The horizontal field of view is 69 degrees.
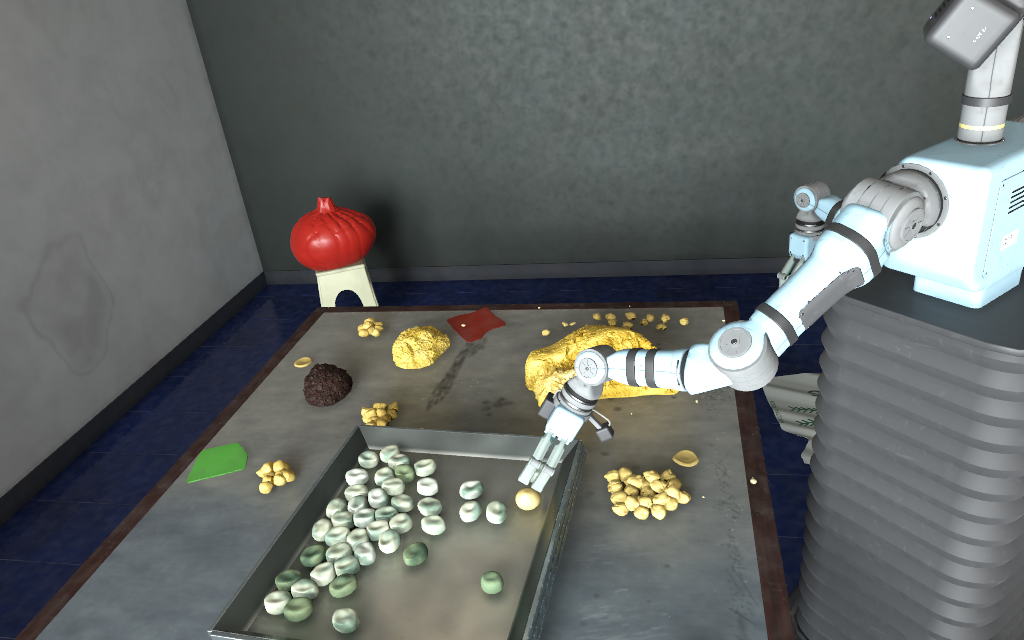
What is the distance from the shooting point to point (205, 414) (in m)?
3.312

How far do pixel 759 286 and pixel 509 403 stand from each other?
8.124ft

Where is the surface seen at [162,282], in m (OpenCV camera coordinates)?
(-1.725, -0.185, 3.663)

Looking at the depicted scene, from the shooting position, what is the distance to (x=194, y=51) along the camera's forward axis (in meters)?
3.928

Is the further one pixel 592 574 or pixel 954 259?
pixel 592 574

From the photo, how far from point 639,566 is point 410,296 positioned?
3095 mm

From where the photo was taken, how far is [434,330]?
6.756ft

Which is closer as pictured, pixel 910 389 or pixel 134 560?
pixel 910 389

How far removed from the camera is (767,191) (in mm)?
3767

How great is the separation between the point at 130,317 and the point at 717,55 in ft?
9.882

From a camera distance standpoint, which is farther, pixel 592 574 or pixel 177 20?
pixel 177 20

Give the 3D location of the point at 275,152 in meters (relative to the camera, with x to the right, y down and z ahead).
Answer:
(-1.330, -0.942, 4.174)

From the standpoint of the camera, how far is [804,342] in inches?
129.70

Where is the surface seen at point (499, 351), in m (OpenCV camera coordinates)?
(-0.033, 0.084, 1.973)

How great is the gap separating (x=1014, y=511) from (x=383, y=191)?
11.449 ft

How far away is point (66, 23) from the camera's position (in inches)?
122.05

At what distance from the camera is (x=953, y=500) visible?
48.70 inches

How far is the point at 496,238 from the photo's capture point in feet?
13.677

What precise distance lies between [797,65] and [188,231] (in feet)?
10.270

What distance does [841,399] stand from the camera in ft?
4.458

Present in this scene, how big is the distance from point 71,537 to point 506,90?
8.946 ft

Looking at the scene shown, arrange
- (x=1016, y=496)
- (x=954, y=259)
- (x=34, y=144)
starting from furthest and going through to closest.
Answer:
(x=34, y=144) > (x=1016, y=496) > (x=954, y=259)

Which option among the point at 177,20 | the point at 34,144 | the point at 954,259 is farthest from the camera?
the point at 177,20
